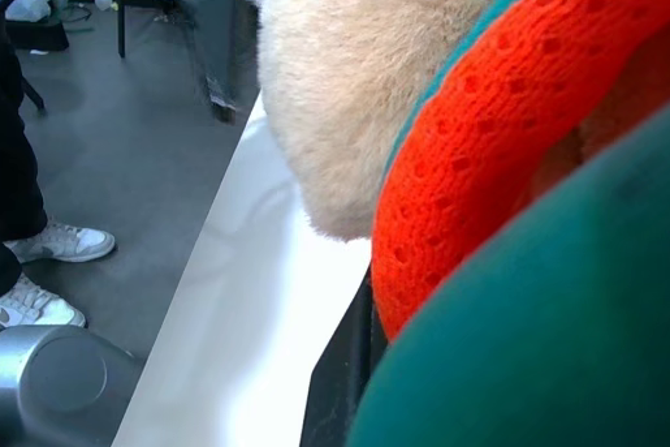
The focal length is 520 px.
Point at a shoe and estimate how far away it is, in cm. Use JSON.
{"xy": [65, 243], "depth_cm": 111.0}
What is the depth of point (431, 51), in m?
0.071
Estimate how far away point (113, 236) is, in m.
1.163
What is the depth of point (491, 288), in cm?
6.3
